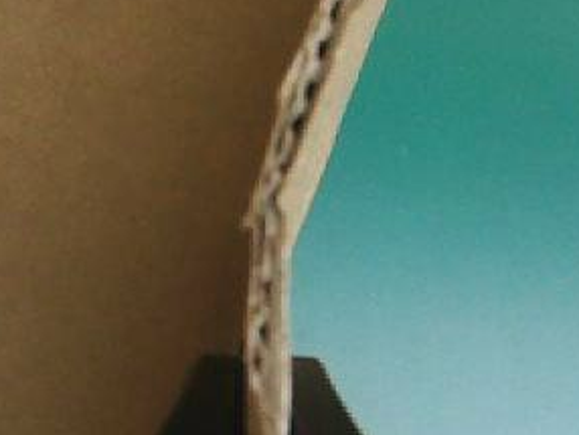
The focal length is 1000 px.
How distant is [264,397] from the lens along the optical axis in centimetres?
10.6

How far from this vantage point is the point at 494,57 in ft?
1.08

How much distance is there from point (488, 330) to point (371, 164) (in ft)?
0.21

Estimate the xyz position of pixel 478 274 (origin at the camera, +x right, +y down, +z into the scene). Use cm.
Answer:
(5.9, 1.8, 31.7)

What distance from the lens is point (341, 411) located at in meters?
0.10

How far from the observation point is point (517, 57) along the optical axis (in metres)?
0.34

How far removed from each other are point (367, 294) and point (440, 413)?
1.68 inches

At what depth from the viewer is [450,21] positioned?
0.32m

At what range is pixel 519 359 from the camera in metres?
0.32

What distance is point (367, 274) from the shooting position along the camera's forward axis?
29.4cm

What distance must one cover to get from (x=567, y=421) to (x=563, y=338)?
26 mm

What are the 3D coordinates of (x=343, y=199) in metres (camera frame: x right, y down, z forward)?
(0.016, -0.005, 0.292)

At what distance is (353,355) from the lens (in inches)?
11.32

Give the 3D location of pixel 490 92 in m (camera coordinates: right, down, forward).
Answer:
(0.066, -0.041, 0.328)

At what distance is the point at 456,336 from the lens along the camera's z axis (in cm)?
30.9
